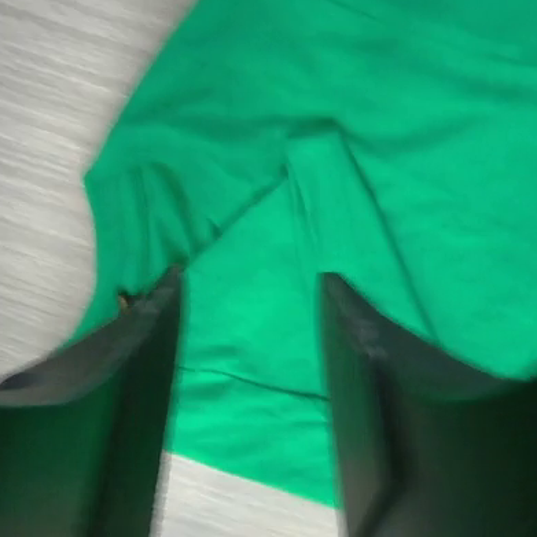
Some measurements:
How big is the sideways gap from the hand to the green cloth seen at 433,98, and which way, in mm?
right: 76 mm

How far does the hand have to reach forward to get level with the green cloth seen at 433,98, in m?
0.104 m

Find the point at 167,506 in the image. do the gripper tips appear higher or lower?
higher

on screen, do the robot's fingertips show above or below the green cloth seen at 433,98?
below

